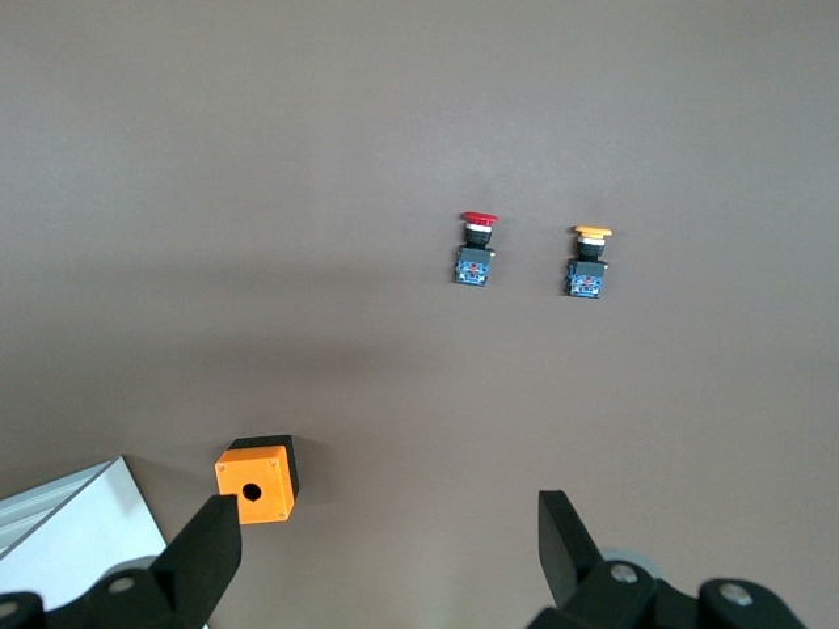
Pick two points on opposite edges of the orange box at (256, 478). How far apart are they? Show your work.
Physical span ≈ 9.5 cm
Opposite edges: (253, 438), (260, 522)
Span in the image = √((260 - 253)² + (522 - 438)²) = 84 px
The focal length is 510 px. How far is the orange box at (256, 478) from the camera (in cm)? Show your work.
Depth = focal length · physical span / span in the image = 510 · 9.5 / 84 = 57.7 cm
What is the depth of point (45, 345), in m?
0.592
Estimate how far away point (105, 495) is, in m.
0.565
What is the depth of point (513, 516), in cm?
64.1
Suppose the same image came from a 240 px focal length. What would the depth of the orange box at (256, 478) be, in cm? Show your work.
Depth = focal length · physical span / span in the image = 240 · 9.5 / 84 = 27.1 cm
